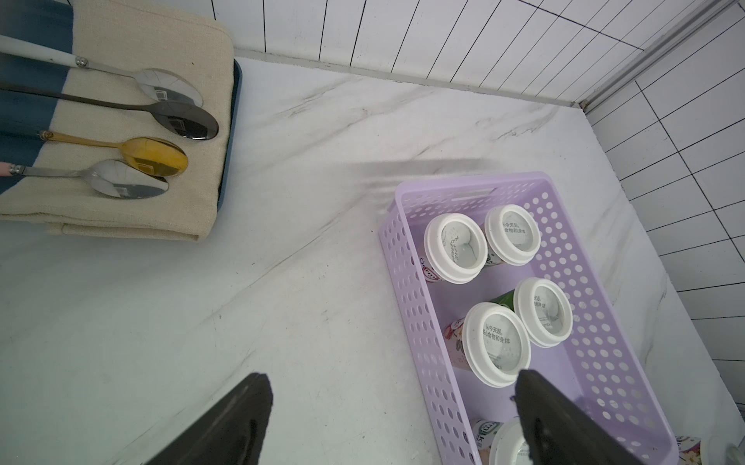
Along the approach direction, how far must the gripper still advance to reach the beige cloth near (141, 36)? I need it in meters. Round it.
~0.27 m
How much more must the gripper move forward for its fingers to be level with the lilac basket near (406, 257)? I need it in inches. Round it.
~6 in
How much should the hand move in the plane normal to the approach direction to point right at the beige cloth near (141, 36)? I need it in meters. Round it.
0.25 m to the left, 0.14 m up
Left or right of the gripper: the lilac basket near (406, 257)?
Right
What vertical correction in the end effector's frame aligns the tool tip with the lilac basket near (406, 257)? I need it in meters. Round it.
0.05 m down
